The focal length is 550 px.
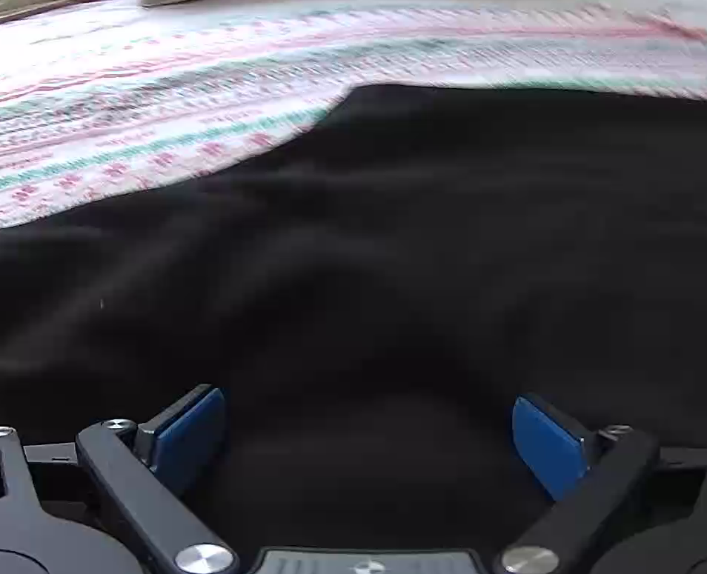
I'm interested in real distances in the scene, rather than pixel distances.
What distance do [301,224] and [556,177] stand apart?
0.129m

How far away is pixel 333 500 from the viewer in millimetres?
133

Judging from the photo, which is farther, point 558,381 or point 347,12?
point 347,12

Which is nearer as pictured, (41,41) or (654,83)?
(654,83)

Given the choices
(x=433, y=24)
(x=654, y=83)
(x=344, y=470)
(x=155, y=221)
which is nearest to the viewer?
(x=344, y=470)

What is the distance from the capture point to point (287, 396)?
0.509 ft

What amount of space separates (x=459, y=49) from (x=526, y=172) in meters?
0.254

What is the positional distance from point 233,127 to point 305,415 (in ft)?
0.731

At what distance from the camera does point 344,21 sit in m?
0.543

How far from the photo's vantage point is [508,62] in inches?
16.97

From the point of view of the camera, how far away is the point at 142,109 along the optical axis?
35.4cm

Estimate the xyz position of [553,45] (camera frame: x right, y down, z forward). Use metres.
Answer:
(0.202, -0.244, 0.496)

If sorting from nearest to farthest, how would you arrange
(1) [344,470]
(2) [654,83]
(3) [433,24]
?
(1) [344,470] < (2) [654,83] < (3) [433,24]

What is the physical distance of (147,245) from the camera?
0.193 meters

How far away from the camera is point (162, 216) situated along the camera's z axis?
0.680 feet

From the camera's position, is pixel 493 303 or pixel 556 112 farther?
pixel 556 112

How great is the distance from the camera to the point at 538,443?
5.04 inches

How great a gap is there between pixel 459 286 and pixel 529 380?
0.045 metres

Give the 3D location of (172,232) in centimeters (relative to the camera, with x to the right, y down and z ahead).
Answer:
(-6.8, -2.0, 20.0)

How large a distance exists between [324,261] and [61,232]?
10.4cm

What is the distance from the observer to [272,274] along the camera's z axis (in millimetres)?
187

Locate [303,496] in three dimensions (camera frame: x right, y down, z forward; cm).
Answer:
(-1.3, 5.3, 13.4)

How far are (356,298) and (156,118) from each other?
0.236m
